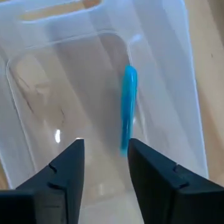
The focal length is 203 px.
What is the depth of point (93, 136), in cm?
20.3
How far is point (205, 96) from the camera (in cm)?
21.0
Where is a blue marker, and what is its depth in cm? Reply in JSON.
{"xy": [127, 109], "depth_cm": 19.3}
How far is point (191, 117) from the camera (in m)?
0.212
